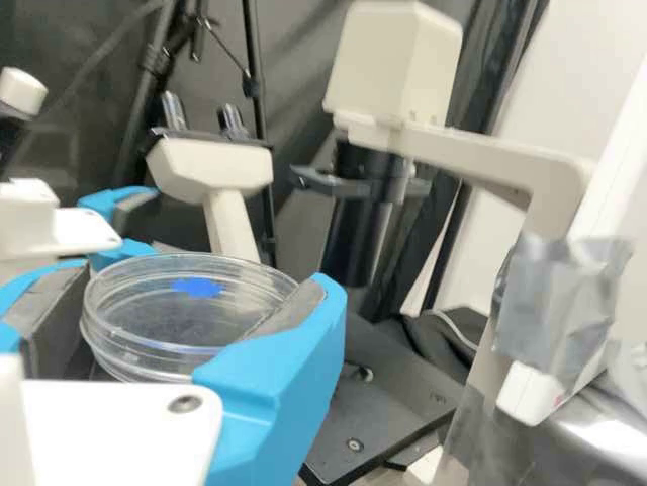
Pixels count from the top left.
By my estimate, point x=289, y=119 is 85 cm from the camera.
Measured from the camera, point x=341, y=181 is 30 cm away.
Straight-line distance, point x=341, y=181 to point x=187, y=216: 64 cm.
Comparing point x=187, y=216 with point x=40, y=57, the nearer to the camera is point x=40, y=57.
The distance between the lens and point x=444, y=338 is 91 cm.
Measured from the camera, the closer of point x=408, y=130 and point x=460, y=193 is point x=408, y=130.
Measured point to point, point x=408, y=130 and point x=40, y=57 are 53 cm apart.
